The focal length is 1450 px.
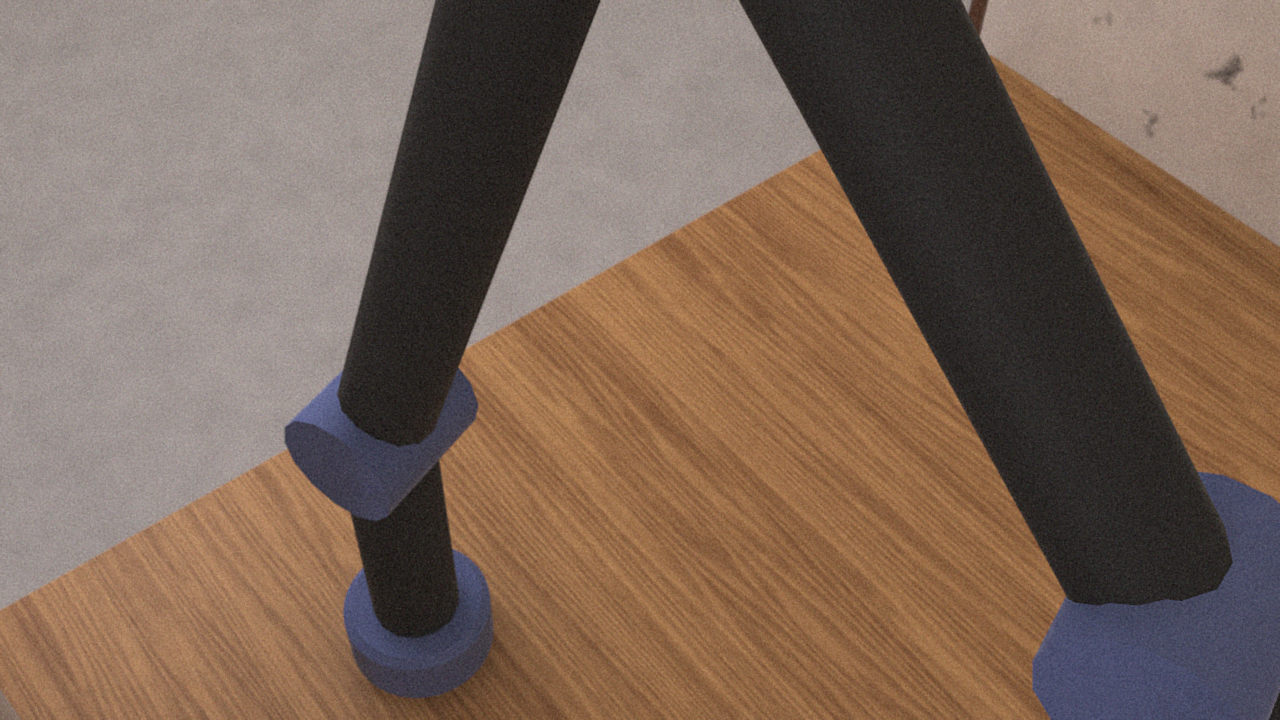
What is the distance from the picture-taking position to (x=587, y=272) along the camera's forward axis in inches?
69.16

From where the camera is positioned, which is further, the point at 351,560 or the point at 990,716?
the point at 351,560

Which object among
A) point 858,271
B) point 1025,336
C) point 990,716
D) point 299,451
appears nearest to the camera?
point 1025,336

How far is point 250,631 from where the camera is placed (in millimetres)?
716

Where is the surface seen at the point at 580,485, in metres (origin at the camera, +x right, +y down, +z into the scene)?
(-0.032, 0.067, 0.776)

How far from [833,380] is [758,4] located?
54.0 centimetres

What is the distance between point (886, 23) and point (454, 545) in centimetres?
50.8

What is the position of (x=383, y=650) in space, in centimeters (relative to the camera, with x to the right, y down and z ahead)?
(-11.9, 13.4, 67.1)

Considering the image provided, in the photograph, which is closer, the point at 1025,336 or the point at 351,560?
the point at 1025,336

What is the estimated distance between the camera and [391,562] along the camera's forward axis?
0.63 m

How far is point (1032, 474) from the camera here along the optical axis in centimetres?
33.0

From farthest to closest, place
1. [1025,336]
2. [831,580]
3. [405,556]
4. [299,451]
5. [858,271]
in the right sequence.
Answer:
1. [858,271]
2. [831,580]
3. [405,556]
4. [299,451]
5. [1025,336]

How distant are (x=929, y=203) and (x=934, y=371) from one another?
1.772ft

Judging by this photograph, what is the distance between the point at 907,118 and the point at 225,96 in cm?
179.5

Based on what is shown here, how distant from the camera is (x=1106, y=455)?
323 millimetres

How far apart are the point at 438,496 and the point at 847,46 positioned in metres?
0.36

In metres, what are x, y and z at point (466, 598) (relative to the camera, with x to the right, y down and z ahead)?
(-0.082, 0.113, 0.690)

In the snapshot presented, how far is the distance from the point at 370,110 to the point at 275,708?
1.36 meters

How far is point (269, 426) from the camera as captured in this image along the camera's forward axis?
159.7 cm

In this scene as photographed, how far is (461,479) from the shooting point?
2.550 ft

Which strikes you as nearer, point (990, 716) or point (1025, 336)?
point (1025, 336)

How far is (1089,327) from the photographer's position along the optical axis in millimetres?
317

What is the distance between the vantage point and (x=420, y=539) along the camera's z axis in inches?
24.33
